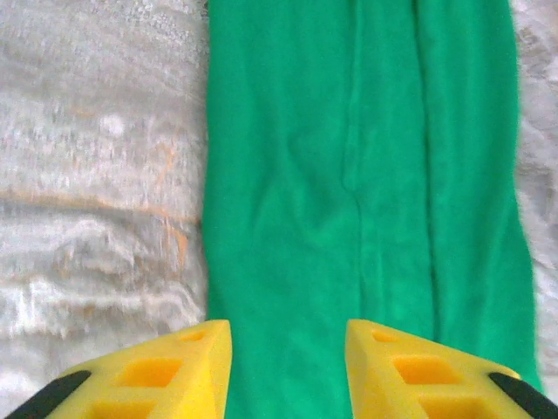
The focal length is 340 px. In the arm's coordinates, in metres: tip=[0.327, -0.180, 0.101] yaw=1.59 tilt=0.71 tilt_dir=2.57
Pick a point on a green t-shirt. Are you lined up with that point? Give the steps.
Green t-shirt: at (367, 175)
Where the gripper would land, going straight down: (215, 302)
Offset right in the picture ≈ 0.095 m
Offset up in the picture ≈ 0.073 m
Picture right, in the arm's axes = (cos(yaw), sin(yaw)) = (cos(1.59), sin(1.59)) = (-0.019, 1.000)
Picture up, in the arm's axes = (-sin(yaw), cos(yaw)) = (-1.000, -0.019)
Move = offset right × picture right + offset up × picture up = 0.095 × (-0.019, 1.000) + 0.073 × (-1.000, -0.019) = (-0.075, 0.094) m
Target = tip + move = (0.327, -0.180) + (-0.075, 0.094) = (0.252, -0.086) m
Length of the move = √((-0.075)² + 0.094²) = 0.120 m
Lined up (within 0.02 m)? 0.120 ≥ 0.02, so no
